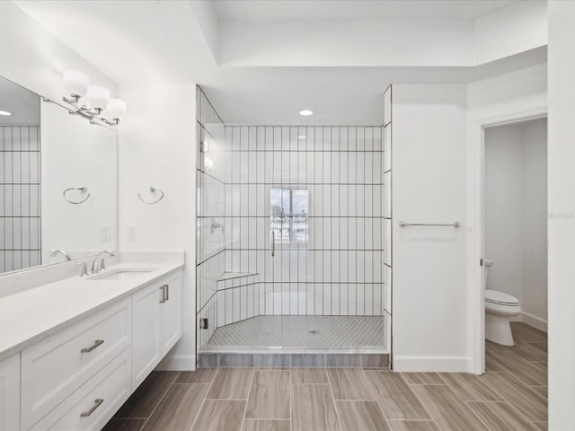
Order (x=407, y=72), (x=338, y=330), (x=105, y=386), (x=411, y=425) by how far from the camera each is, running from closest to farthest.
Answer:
(x=105, y=386), (x=411, y=425), (x=407, y=72), (x=338, y=330)

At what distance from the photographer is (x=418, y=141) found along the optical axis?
2477 mm

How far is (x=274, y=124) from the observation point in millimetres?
3361

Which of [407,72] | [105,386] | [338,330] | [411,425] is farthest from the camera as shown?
[338,330]

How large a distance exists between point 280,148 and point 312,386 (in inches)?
91.7

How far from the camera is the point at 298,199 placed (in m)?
3.34

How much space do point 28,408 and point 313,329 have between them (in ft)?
7.62

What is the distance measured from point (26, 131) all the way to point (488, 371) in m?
3.63

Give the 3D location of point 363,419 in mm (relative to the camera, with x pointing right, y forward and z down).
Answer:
(474, 1866, 1275)

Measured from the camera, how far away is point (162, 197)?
244 centimetres

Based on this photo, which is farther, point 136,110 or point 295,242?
point 295,242

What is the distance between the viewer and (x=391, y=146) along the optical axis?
250cm

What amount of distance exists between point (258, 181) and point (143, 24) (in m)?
1.87

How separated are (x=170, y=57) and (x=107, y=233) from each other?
1.40 m

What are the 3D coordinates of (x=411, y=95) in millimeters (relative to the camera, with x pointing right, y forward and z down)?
(1029, 2473, -992)

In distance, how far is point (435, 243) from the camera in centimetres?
247

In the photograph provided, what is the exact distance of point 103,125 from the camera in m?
2.31

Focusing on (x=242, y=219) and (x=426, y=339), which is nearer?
(x=426, y=339)

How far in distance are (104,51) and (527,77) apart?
3021 millimetres

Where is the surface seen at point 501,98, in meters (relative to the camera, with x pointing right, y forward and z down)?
(1.67, 2.33, -0.91)

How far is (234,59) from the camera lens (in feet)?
7.02

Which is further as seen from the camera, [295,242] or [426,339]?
[295,242]

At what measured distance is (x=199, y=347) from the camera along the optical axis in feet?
8.21
